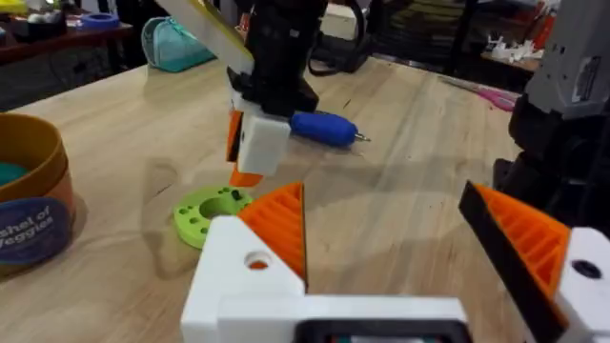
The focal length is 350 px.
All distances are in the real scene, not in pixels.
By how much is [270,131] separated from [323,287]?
158mm

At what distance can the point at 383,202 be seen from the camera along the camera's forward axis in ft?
1.472

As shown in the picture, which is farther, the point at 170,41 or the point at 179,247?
the point at 170,41

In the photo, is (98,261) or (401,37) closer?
(98,261)

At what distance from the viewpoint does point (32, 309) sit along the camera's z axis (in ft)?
0.935

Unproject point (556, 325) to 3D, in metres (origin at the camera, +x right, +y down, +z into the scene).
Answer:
(0.094, 0.056, 0.129)

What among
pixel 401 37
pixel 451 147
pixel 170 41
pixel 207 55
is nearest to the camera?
pixel 451 147

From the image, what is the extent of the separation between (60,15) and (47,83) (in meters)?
1.281

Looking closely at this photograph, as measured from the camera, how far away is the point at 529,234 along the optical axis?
16.5 cm

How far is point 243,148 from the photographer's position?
300mm

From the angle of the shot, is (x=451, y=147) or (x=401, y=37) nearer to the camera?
(x=451, y=147)

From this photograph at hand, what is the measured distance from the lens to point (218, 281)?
0.122 m

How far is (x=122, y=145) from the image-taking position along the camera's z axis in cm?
48.6

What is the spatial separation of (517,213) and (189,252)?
0.289 m

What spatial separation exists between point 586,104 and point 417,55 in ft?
6.670

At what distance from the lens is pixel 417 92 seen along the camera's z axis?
773 millimetres

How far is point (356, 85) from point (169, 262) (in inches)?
22.62

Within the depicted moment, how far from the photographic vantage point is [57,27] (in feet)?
4.115

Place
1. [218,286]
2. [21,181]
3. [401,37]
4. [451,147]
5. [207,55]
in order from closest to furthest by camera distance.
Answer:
[218,286] < [21,181] < [451,147] < [207,55] < [401,37]

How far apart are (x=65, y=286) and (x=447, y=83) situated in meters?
0.846

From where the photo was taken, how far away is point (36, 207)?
286mm

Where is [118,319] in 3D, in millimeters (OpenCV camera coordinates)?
(-152, 120, 287)

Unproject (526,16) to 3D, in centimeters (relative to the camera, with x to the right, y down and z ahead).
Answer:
(118.8, -83.9, 183.6)
